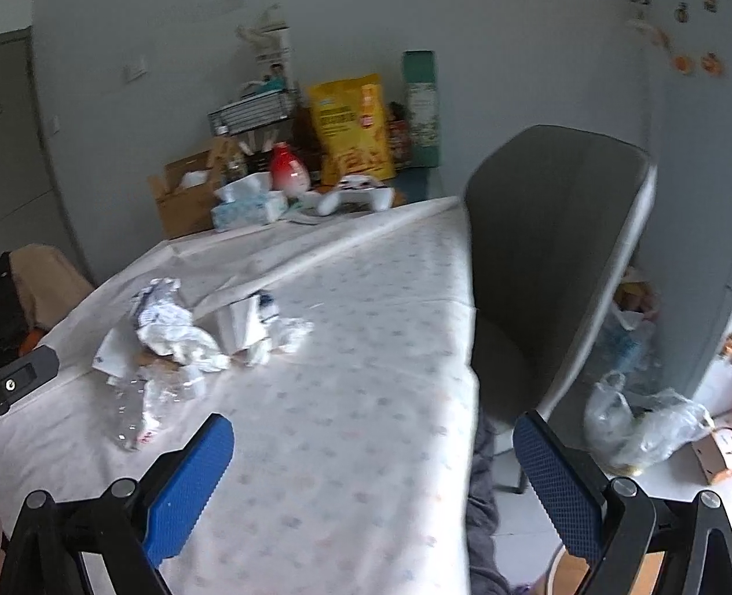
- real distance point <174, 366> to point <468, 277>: 36.1 centimeters
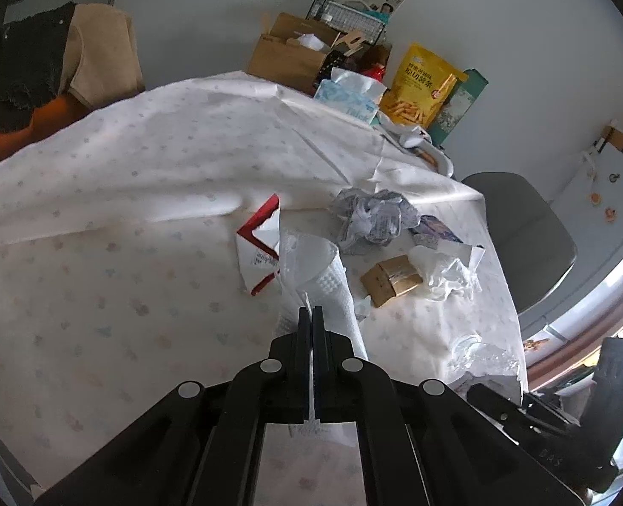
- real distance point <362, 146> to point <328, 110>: 10.7 centimeters
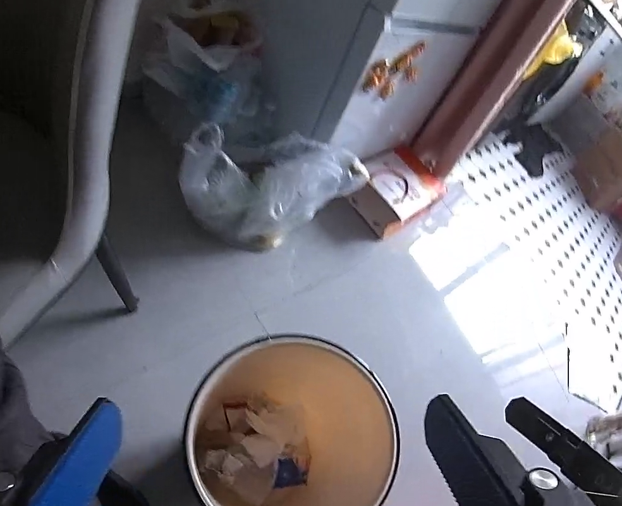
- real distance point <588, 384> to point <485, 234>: 72.3 centimeters
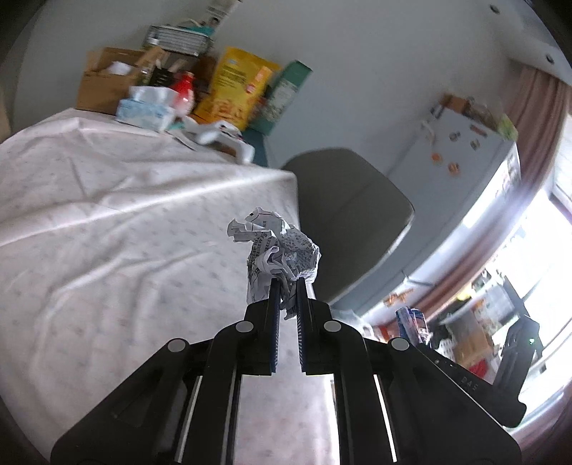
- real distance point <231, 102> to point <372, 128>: 71.2 centimeters
